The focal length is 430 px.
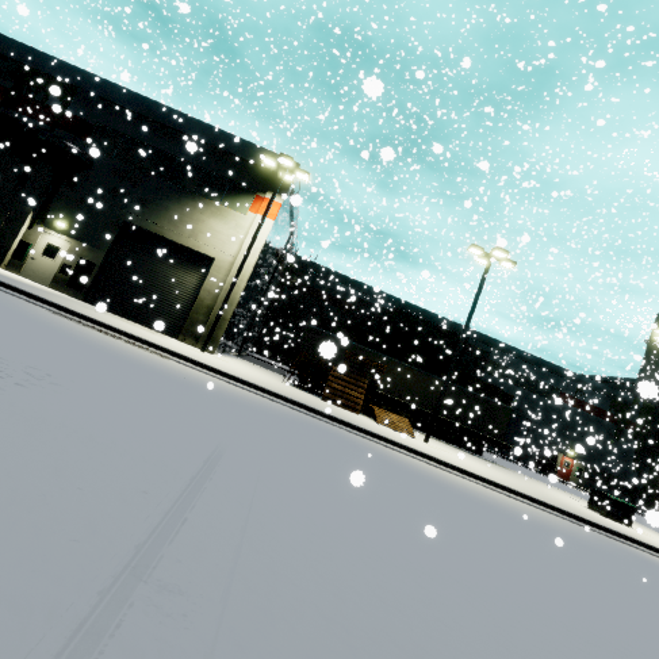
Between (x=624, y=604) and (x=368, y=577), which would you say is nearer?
(x=368, y=577)

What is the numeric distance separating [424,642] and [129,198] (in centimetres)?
2322

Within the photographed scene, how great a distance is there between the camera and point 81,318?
1536 centimetres

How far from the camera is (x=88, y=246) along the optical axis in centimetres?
2169

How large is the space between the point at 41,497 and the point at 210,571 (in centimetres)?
147

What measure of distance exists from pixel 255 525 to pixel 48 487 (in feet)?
6.51

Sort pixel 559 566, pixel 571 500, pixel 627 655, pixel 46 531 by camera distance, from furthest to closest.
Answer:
1. pixel 571 500
2. pixel 559 566
3. pixel 627 655
4. pixel 46 531

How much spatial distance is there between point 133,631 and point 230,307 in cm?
1988

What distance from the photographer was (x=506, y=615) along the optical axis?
5.20m

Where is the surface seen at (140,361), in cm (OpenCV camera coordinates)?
(-519, 83, 1211)

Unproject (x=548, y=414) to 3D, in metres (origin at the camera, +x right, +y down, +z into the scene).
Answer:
(23.20, 8.78, 46.22)

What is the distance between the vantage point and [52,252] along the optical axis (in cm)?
2161

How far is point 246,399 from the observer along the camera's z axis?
13243mm

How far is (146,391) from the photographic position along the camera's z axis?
349 inches

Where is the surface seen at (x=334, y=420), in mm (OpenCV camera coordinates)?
(209, 3185, 15955)

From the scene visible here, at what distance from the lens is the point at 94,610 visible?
8.84 feet

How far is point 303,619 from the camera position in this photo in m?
3.47

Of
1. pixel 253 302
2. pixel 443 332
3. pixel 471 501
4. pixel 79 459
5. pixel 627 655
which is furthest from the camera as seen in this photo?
pixel 443 332

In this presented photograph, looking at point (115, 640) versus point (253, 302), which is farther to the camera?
point (253, 302)

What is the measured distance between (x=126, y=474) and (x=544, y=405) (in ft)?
160

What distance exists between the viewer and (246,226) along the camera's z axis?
73.5ft

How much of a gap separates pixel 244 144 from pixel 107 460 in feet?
68.7

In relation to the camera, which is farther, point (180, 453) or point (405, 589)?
point (180, 453)
